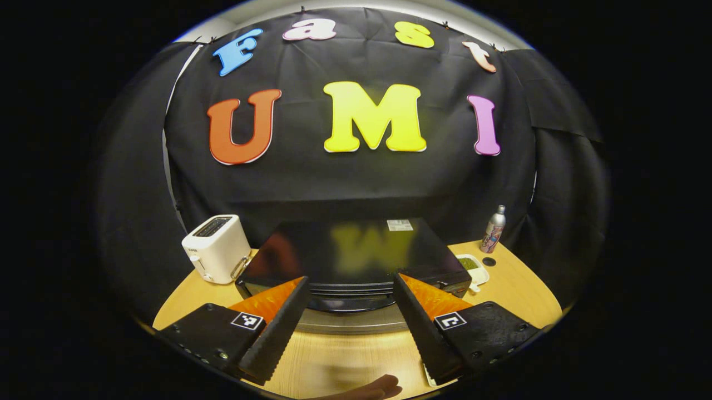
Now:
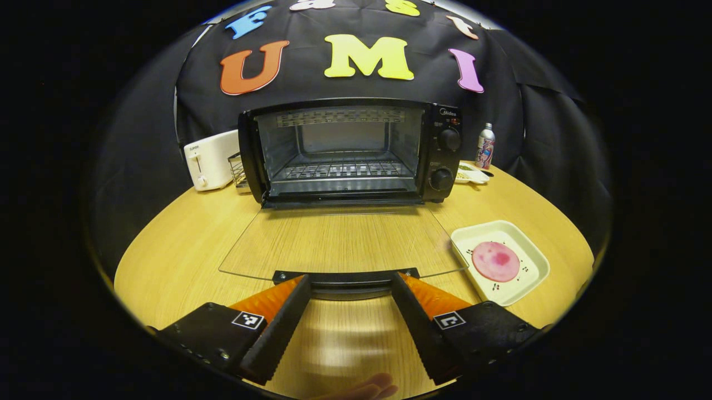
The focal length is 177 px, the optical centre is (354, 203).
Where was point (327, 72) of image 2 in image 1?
[327, 145]
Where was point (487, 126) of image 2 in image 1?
[499, 210]
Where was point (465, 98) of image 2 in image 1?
[479, 164]
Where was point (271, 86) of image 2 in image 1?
[265, 159]
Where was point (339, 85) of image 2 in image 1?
[341, 163]
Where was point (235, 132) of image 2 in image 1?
[234, 222]
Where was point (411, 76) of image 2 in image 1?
[424, 146]
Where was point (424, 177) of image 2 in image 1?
hidden
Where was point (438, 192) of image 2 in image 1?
hidden
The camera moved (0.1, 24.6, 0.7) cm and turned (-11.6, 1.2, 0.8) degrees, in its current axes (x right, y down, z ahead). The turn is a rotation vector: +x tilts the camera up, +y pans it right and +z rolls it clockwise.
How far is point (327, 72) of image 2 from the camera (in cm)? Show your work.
Same point in image 1: (327, 145)
Lens distortion: too large to triangulate
Estimated depth ≈ 50.3 cm
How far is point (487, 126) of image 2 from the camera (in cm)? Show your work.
Same point in image 1: (499, 210)
Lens distortion: too large to triangulate
Estimated depth ≈ 45.4 cm
